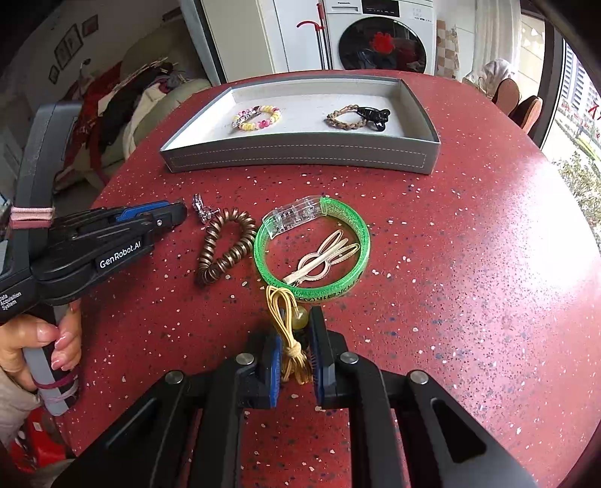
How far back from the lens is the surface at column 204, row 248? 15.5 cm
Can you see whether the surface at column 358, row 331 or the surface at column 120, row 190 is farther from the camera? the surface at column 120, row 190
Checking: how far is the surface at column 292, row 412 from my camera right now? 10.4 cm
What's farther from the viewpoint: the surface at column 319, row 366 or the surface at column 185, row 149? the surface at column 185, row 149
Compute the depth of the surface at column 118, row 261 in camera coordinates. 10.4 cm
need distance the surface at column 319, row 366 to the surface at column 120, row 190 36.7 cm
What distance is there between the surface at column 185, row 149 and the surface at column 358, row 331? 23.2 cm
